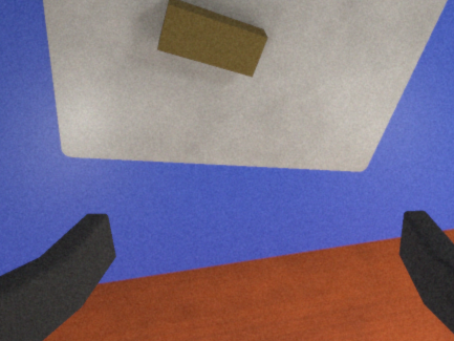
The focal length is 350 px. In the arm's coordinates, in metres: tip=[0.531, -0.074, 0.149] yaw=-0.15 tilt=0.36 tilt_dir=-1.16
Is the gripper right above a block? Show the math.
Block: pixel (211, 38)
Where the gripper would land: (219, 34)
Gap right in the picture ≈ -0.007 m
Gap up in the picture ≈ -0.003 m
Picture right, in the arm's axes = (cos(yaw), sin(yaw)) = (cos(-0.15), sin(-0.15)) = (0.989, -0.149)
Picture up, in the arm's axes = (-sin(yaw), cos(yaw)) = (0.149, 0.989)
Move = gap right × picture right + gap up × picture up = -0.007 × (0.989, -0.149) + (-0.003) × (0.149, 0.989) = (-0.007, -0.002) m
New position = tip + move = (0.531, -0.074) + (-0.007, -0.002) = (0.524, -0.076) m
Length of the move = √((-0.007)² + (-0.002)²) = 0.007 m
Lined up (within 0.02 m)? 0.007 < 0.02, so yes
